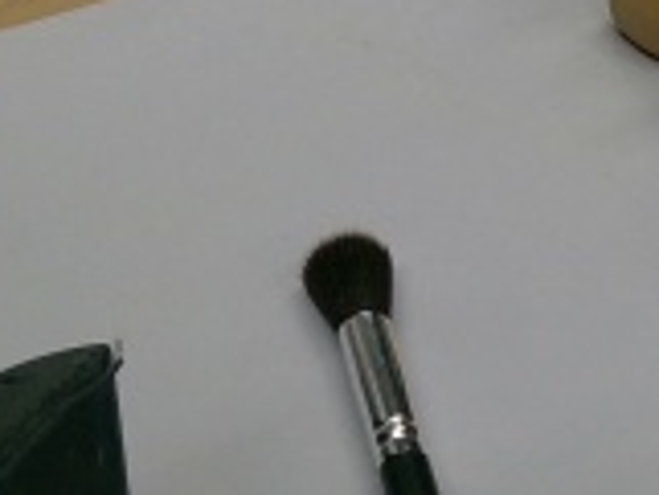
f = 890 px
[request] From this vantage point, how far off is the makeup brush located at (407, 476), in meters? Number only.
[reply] 0.195
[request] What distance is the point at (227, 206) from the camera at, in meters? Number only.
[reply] 0.293
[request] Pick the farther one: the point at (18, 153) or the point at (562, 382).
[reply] point at (18, 153)
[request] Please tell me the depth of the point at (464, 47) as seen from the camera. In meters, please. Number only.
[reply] 0.362
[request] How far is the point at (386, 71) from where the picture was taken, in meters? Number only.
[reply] 0.351
